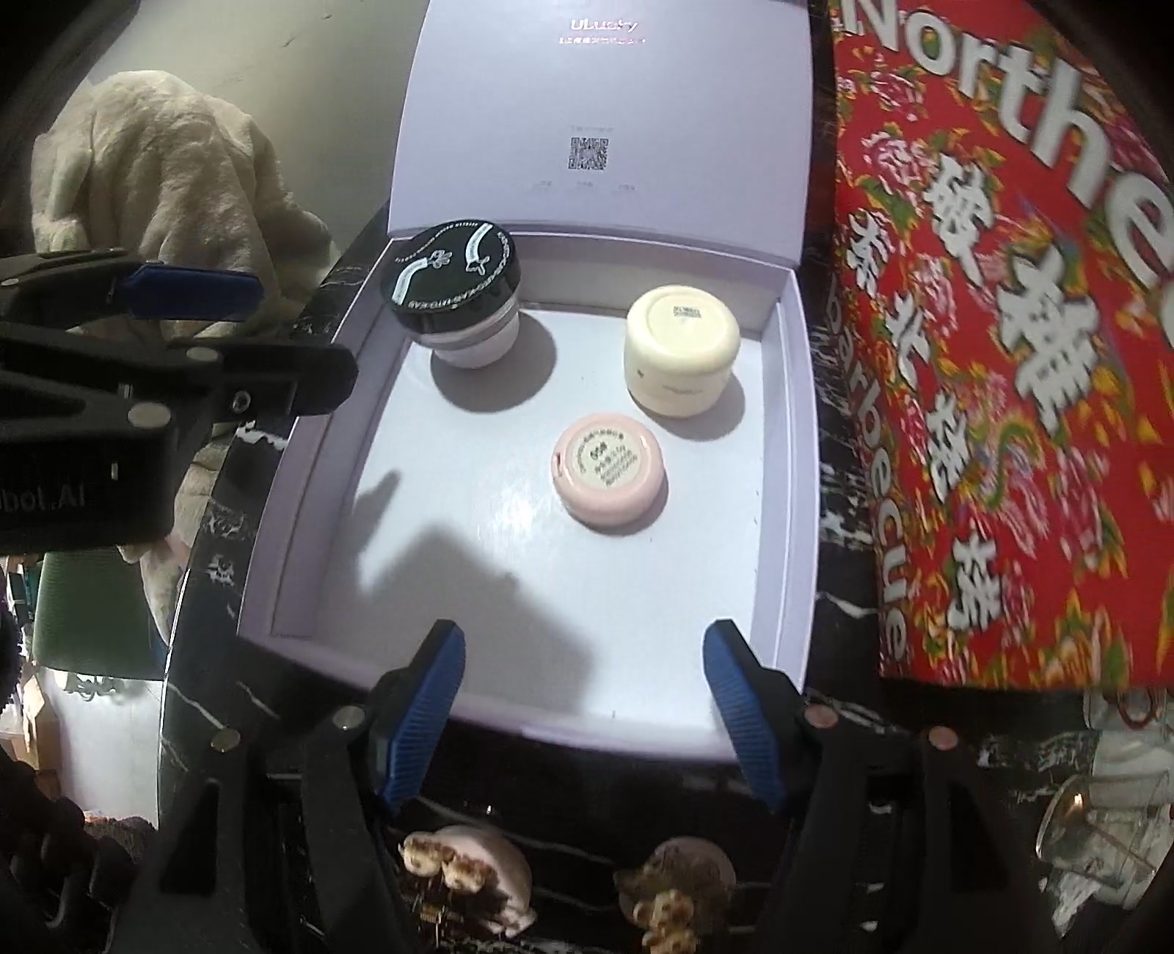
Q: To get to the round pale-pink compact, what vertical direction in the photo does the black-lidded jar at (x=450, y=282) need to move in?
A: down
Q: Would a 0.09 m gap between the fingers be too small for the round pale-pink compact?
A: No
Q: which way does the cream jar at (x=682, y=339) need to move to get to the black-lidded jar at (x=450, y=282)? left or right?
A: left
Q: what's the camera-frame offset from the cream jar at (x=682, y=339) to the round pale-pink compact at (x=605, y=461) (left/right, up/down, forward/back)? (in metres) Positive means right and down and forward.
A: (-0.033, 0.053, 0.012)
